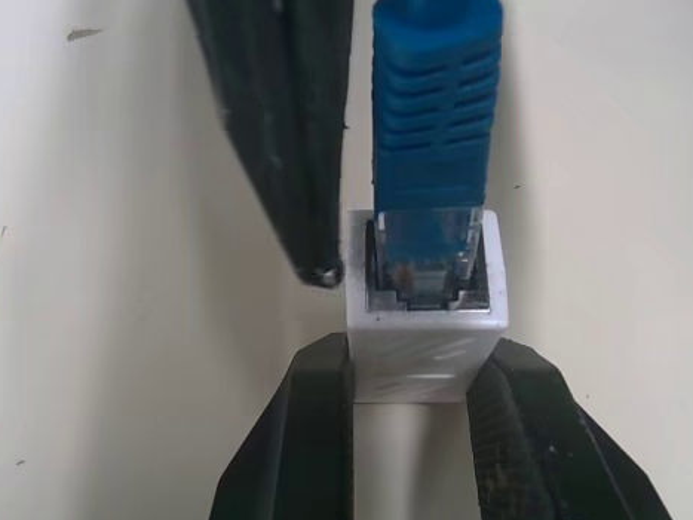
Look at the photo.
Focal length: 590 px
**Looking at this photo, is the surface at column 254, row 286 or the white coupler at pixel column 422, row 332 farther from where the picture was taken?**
The farther one is the surface at column 254, row 286.

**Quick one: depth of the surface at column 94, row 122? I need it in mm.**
Around 120 millimeters.

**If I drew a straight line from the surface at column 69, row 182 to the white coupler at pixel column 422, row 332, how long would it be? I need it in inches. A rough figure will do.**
~3 inches

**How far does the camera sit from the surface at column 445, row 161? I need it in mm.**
Depth: 64 millimeters.

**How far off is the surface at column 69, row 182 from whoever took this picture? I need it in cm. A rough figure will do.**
Maybe 11 centimeters.

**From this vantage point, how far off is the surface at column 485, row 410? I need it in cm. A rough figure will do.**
Somewhere near 8 centimeters.

